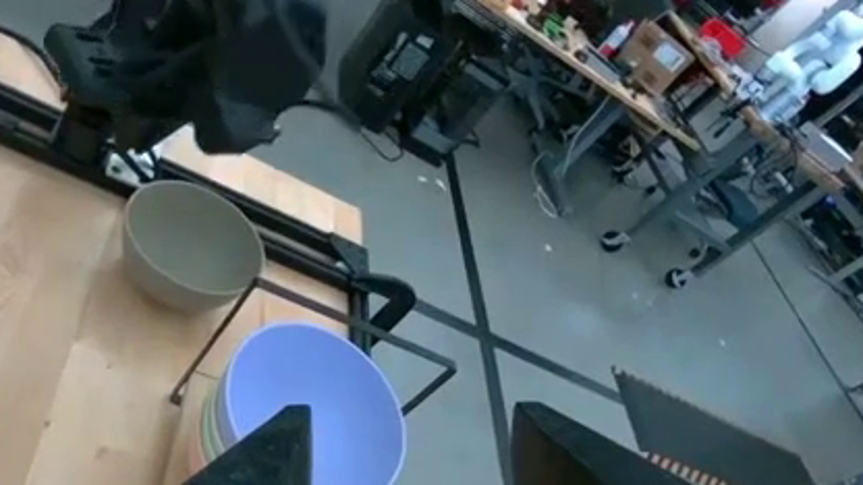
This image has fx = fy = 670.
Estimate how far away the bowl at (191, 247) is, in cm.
67.5
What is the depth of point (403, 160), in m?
3.148
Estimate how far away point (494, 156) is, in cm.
375.1
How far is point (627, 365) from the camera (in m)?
3.090
